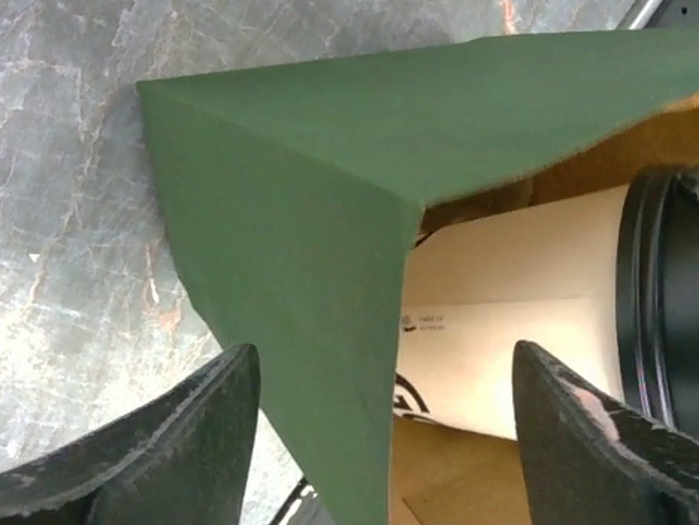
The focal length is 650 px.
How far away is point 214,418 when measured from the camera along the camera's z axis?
10.5 cm

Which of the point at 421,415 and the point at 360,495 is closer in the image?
the point at 360,495

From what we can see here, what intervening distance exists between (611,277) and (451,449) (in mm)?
97

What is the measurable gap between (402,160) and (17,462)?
32.2 cm

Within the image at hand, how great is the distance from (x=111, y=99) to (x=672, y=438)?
33.0cm

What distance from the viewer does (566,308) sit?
15.6cm

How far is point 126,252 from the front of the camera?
363 millimetres

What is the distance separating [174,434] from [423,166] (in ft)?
0.217

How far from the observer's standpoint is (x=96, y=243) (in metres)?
0.356

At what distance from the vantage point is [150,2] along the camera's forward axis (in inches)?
13.67

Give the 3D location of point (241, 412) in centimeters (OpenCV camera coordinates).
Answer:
(-2.1, 2.9, 12.6)

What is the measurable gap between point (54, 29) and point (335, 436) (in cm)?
27.4

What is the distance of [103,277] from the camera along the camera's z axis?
1.181 feet

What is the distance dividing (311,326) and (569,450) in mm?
85

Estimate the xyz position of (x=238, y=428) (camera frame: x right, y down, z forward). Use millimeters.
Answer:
(-21, 31, 122)

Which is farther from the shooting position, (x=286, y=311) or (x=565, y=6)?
(x=565, y=6)

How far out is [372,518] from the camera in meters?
0.146

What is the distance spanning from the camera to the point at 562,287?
0.521 ft

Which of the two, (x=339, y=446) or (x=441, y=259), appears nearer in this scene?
(x=339, y=446)

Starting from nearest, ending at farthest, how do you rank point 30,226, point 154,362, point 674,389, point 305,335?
point 674,389 → point 305,335 → point 30,226 → point 154,362

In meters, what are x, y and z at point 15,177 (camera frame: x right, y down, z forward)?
(-0.167, -0.043, 0.335)

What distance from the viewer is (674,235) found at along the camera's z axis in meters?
0.148

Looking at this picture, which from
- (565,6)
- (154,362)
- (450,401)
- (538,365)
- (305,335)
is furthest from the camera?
(565,6)
